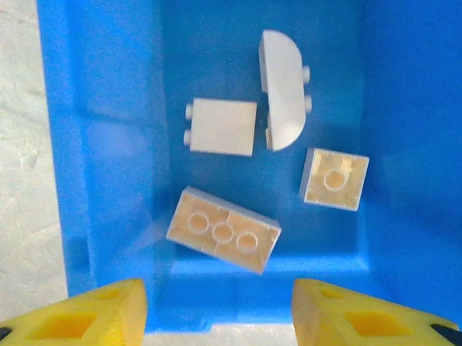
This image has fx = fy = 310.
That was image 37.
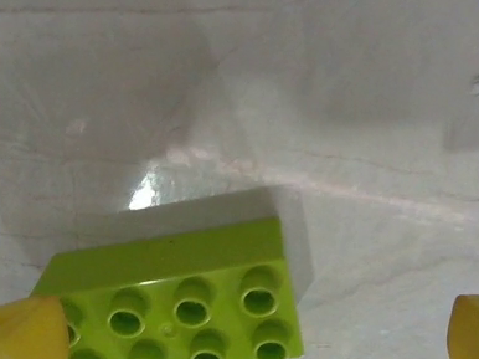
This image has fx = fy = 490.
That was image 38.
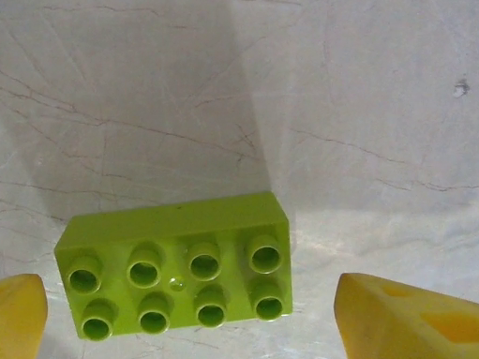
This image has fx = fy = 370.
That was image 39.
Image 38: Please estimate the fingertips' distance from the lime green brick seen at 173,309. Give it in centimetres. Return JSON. {"value_cm": 2.9}
